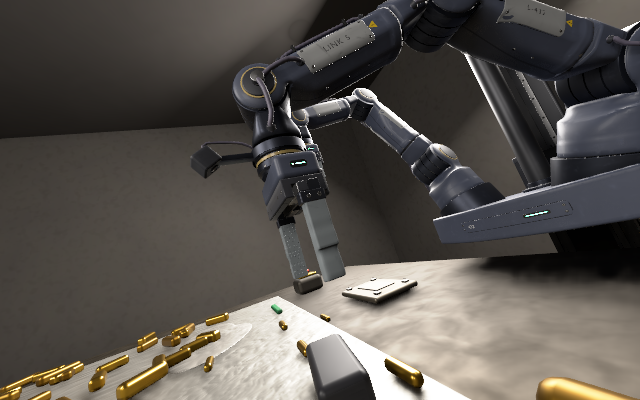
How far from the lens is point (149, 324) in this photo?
2156 millimetres

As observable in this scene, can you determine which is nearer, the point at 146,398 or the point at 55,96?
the point at 146,398

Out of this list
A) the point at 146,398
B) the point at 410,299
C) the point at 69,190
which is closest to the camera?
the point at 146,398

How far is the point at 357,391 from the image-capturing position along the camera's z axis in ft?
0.66

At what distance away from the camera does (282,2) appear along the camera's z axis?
5.757 feet

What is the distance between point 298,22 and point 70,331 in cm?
323.8

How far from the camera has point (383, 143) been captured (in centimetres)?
305.1

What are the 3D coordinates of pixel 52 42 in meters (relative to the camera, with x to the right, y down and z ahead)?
(-1.807, -1.064, 1.573)

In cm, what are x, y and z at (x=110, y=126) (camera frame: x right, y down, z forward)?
(-219.2, -76.9, 243.6)

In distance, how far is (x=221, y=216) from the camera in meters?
2.63

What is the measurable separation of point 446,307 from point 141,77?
268.3cm

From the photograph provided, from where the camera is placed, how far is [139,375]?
1.327 ft

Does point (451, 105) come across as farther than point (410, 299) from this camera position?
Yes

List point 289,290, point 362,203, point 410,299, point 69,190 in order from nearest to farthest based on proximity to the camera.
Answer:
point 410,299
point 289,290
point 69,190
point 362,203

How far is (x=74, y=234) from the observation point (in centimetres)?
216.4

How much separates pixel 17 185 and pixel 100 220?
0.73m

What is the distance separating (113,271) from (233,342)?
2430mm

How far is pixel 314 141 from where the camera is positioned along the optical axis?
3327 mm

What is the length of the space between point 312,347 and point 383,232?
123.03 inches

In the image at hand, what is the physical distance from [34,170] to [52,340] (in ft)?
5.07

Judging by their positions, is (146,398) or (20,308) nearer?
(146,398)

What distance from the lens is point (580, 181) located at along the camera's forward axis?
1.302ft

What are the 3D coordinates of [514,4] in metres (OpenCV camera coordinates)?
(0.280, -0.281, 0.335)
